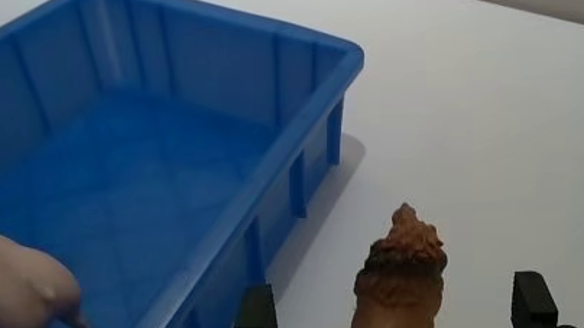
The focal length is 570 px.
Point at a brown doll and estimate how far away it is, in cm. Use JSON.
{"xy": [398, 285], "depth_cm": 21.1}
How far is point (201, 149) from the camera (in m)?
0.341
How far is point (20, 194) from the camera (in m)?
0.298
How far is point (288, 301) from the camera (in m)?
0.271
